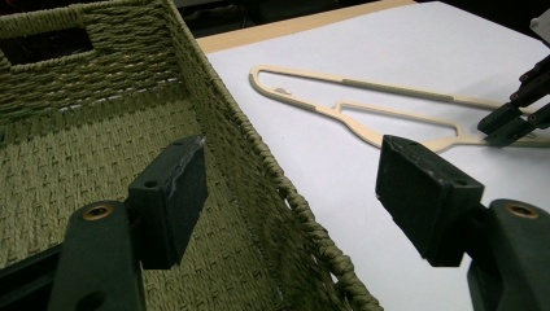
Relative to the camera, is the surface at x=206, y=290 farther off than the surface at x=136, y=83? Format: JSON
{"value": false}
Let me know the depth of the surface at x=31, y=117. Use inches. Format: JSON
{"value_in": 13.2}
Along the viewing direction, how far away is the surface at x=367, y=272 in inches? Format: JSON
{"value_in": 9.1}
